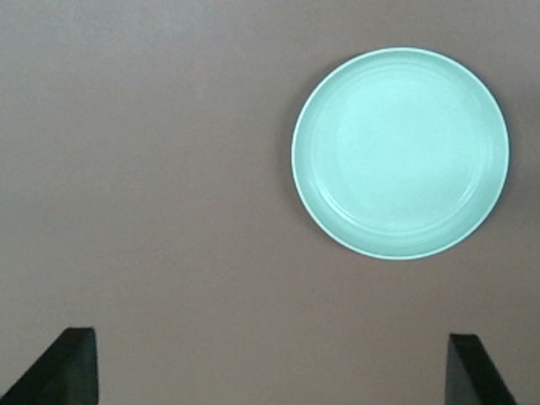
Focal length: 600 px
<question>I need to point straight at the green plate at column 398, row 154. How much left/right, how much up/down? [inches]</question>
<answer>You'd go 4 inches to the right and 0 inches up.</answer>
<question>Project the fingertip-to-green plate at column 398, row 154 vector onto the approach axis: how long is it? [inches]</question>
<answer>Something like 16 inches.</answer>
